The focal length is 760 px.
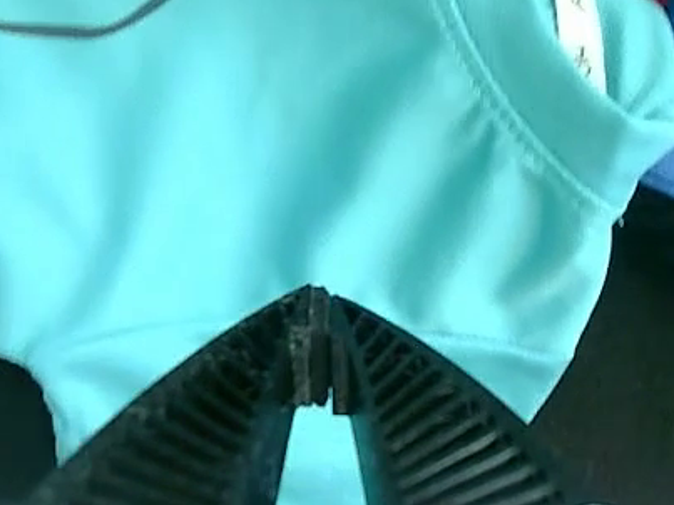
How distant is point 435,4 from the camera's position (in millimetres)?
189

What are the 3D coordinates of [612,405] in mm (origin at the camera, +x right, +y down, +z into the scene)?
(84, 46, 236)

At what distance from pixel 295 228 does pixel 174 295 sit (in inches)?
1.42

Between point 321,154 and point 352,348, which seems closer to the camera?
point 352,348

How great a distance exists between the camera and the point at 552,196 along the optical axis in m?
0.201

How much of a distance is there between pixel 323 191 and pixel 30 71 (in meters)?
0.081

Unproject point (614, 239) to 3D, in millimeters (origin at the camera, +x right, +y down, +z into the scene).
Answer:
(83, -4, 226)

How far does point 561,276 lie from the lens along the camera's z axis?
0.204 m

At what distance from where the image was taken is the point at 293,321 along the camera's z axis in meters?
0.123

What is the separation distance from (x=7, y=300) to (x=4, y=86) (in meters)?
0.057

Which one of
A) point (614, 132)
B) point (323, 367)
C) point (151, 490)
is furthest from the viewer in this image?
point (614, 132)

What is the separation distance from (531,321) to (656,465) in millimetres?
73

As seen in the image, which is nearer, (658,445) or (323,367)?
(323,367)

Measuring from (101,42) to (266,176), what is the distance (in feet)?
0.177

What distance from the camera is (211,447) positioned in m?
0.096

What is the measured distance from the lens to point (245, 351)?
0.115 meters

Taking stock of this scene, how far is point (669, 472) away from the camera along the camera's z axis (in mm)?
241

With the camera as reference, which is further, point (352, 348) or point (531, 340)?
point (531, 340)

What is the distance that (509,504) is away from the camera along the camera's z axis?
8.7 cm

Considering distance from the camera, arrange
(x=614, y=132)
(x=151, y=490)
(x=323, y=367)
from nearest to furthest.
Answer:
(x=151, y=490) < (x=323, y=367) < (x=614, y=132)

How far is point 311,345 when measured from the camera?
0.402 ft

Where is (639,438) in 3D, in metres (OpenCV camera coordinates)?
(0.093, 0.057, 0.238)
